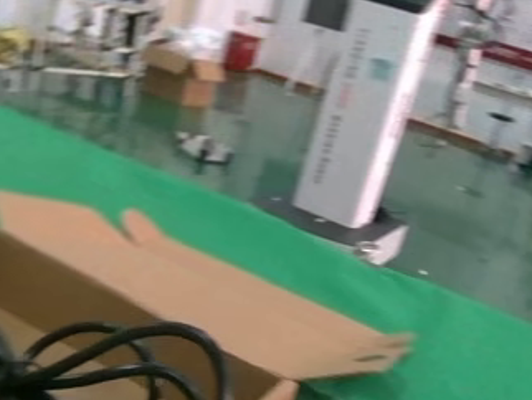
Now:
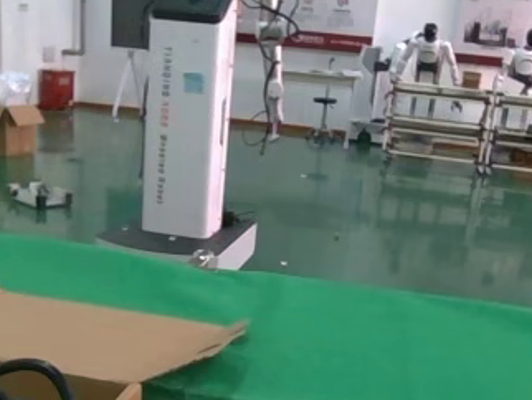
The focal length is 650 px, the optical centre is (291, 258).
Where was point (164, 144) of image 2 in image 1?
[336, 125]
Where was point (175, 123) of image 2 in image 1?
[353, 106]
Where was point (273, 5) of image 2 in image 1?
[480, 6]
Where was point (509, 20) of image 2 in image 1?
out of view
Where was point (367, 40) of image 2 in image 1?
out of view
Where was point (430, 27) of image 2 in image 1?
out of view
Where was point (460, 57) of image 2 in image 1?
out of view
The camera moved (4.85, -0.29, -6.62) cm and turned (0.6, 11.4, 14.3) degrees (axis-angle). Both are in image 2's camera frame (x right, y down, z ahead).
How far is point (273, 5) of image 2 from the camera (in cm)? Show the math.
Match in image 1: (480, 6)
Lens distortion: small
Without the rotation = (480, 6) rotated by (-0.6, -11.4, -14.3) degrees = (282, -1)
Disparity in x = 282 - 273 = 9 px, too small to triangulate
Depth by eye ≈ 273.1 cm
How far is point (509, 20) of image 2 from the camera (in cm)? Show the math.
Match in image 1: out of view, so can't triangulate
Depth by eye ≈ 614.3 cm
